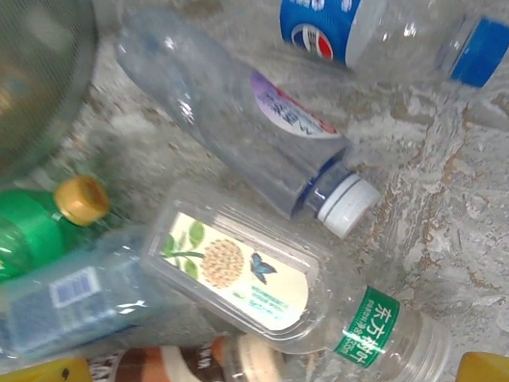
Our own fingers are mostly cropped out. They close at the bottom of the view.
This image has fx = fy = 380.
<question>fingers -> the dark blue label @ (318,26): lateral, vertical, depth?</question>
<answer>right 2 centimetres; up 9 centimetres; forward 15 centimetres</answer>
